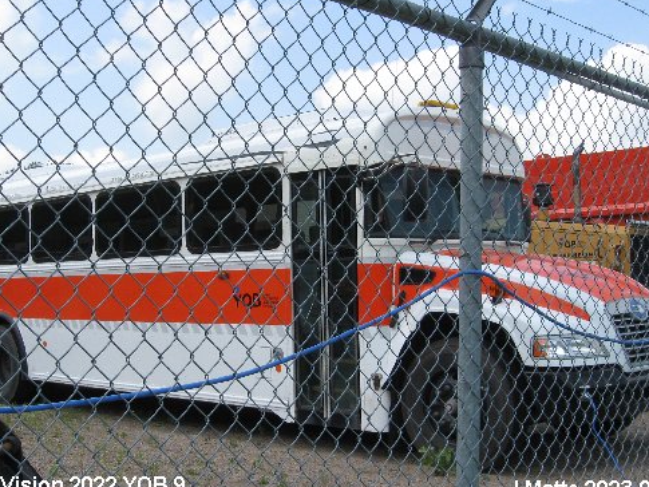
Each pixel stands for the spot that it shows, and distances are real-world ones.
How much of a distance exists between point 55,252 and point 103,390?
2411 millimetres

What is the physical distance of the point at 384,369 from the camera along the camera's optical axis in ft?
21.3

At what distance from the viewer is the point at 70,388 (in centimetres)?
989

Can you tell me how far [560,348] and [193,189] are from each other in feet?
9.58

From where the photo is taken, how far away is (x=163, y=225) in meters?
6.57

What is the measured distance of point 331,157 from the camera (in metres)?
6.46

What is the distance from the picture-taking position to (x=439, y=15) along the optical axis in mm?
3019

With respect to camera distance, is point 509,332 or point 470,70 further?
point 509,332

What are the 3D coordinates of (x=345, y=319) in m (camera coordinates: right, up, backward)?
(0.16, -0.57, -6.46)

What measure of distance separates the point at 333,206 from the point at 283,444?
7.73 ft

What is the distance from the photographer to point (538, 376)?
6.10 meters

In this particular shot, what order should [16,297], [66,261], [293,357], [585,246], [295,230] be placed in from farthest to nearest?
[585,246] → [16,297] → [66,261] → [295,230] → [293,357]

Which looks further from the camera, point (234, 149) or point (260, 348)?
point (260, 348)

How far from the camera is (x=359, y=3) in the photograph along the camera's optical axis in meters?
2.78

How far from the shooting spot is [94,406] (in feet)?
7.89

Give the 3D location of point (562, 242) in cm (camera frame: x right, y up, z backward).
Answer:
(263, 1, -950)

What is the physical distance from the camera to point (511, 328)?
5.87 meters

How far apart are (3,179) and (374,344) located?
480 centimetres

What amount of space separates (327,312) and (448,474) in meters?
1.44

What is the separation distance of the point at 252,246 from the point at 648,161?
290cm

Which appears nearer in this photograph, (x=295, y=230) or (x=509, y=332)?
(x=295, y=230)

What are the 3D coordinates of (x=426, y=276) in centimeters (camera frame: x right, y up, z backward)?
(75, -24, -626)

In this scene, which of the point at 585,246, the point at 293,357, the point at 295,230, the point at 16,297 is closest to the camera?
the point at 293,357
